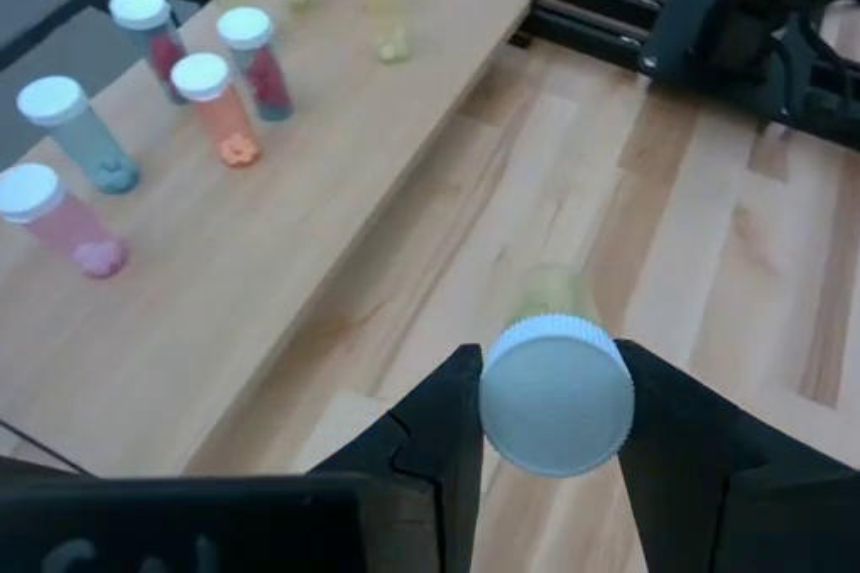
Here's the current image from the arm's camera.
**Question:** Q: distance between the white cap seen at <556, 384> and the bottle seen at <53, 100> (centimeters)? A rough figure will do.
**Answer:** roughly 29 cm

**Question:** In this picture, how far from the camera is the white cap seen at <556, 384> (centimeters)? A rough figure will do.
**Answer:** It's 9 cm away.

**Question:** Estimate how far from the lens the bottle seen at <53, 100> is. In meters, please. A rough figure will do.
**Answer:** The bottle seen at <53, 100> sits about 0.25 m away.

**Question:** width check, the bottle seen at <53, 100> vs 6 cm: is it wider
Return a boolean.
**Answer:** false

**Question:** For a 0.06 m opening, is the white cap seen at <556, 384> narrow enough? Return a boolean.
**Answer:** true

